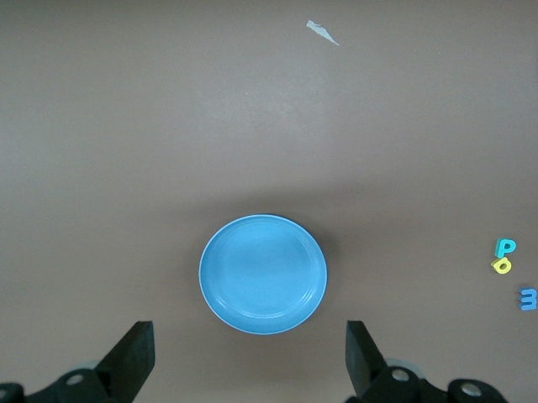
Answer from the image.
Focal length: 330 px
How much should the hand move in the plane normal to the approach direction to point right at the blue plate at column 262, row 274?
Left: 0.5 centimeters / down: 7.8 centimeters.
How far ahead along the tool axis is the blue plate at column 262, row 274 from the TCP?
34.9 centimeters.
